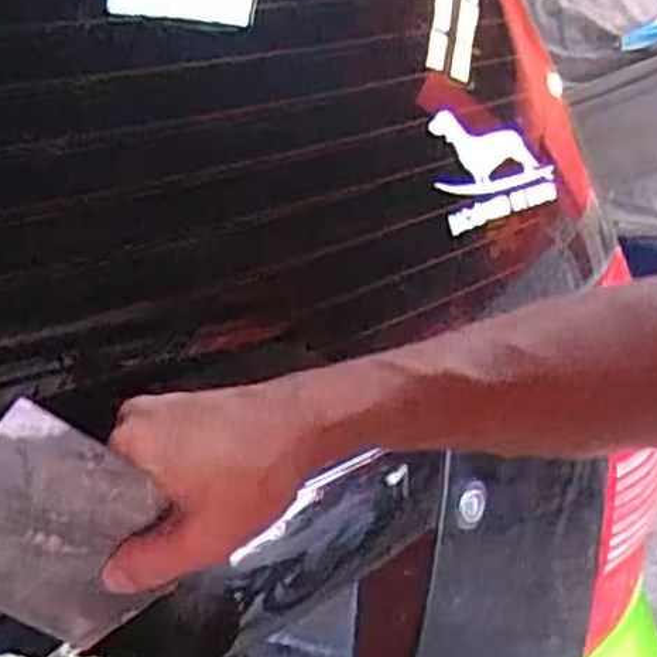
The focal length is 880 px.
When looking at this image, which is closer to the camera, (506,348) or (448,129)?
(506,348)

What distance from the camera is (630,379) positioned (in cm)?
40.2

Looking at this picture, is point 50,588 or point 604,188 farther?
point 604,188

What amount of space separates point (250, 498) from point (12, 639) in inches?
5.42

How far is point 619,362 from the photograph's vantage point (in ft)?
1.310

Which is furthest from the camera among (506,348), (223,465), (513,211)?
(513,211)

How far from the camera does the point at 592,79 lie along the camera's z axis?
2730mm

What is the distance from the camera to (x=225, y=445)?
0.369 metres

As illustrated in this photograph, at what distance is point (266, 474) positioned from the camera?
373mm

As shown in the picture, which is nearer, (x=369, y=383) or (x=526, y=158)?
(x=369, y=383)

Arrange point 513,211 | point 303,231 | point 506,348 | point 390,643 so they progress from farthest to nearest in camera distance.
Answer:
point 513,211, point 390,643, point 303,231, point 506,348

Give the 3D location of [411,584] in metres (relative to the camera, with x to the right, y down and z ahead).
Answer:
(0.057, 0.176, 0.599)

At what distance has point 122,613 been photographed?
16.22 inches

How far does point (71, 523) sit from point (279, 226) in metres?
0.238

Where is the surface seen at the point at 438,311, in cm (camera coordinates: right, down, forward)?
(7.4, -1.1, 61.2)

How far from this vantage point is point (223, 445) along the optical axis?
0.369 meters

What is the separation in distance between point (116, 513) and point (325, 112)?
0.311m

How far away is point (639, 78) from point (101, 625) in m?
2.621

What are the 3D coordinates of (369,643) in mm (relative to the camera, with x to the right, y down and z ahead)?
(28, 217, 594)

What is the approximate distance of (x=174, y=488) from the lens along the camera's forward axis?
0.368m

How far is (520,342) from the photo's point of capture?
414 millimetres

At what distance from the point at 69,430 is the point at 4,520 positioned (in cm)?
5.6

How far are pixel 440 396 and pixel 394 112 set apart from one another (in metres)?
0.272
